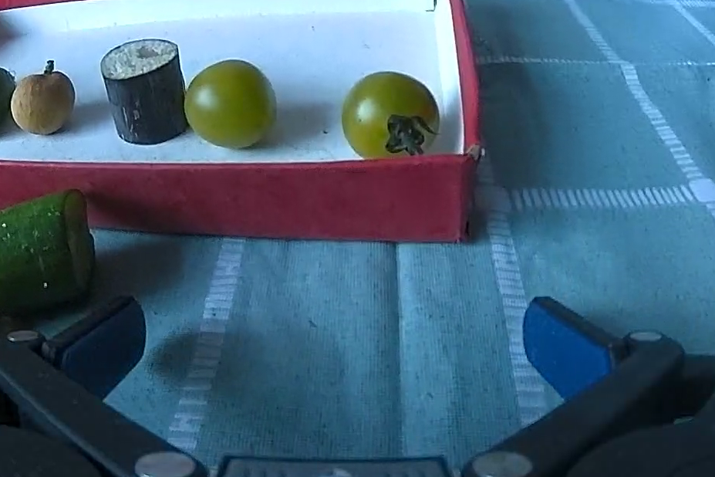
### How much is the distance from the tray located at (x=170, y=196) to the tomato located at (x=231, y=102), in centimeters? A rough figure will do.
5 centimeters

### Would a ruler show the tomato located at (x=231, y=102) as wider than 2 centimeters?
yes

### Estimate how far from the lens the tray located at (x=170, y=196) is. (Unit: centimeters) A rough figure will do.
18 centimeters

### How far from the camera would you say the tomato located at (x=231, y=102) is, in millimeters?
213 millimeters

